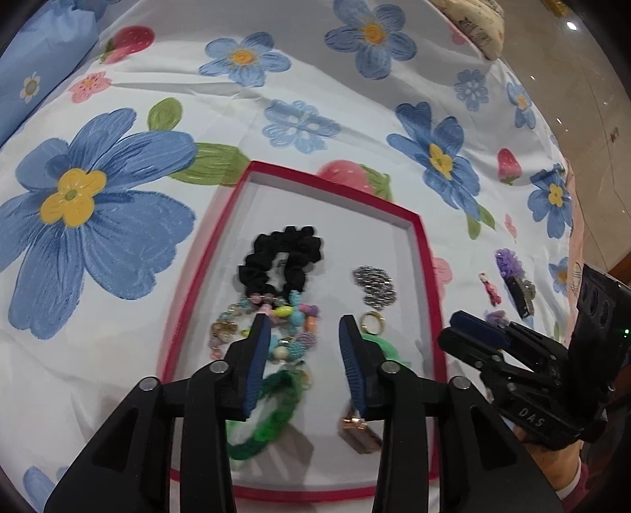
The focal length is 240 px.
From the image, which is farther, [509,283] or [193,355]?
[509,283]

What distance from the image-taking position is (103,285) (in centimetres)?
13.9

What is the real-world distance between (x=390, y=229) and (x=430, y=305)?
108mm

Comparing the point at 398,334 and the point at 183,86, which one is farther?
the point at 183,86

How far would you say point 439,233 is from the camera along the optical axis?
312mm

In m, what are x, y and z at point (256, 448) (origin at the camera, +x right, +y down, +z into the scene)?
(-0.031, 0.123, 0.121)

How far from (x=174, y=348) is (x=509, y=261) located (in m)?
0.534

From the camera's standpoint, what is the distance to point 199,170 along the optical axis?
22.4cm

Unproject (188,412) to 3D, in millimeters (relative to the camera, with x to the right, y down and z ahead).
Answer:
(-33, 44, 54)

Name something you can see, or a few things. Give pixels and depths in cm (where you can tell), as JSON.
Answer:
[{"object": "red-rimmed white tray", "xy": [335, 190], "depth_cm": 26.6}, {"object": "green braided bracelet", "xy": [268, 410]}, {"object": "pink charm", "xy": [489, 290], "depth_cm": 29.4}, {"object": "gold ring", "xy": [372, 321]}, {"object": "black scrunchie", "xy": [282, 259], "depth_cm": 20.7}, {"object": "purple-and-gold hair clip", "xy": [513, 272], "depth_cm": 33.8}]

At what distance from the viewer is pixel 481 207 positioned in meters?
0.439

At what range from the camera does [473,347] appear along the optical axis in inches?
5.07

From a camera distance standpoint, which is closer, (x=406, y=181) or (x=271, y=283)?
(x=271, y=283)

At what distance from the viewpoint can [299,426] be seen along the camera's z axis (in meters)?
0.144

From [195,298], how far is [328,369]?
11.3 centimetres

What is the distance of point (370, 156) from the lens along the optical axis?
1.077ft

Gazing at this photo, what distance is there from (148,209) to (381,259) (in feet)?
0.775

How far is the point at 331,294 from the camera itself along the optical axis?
8.37 inches
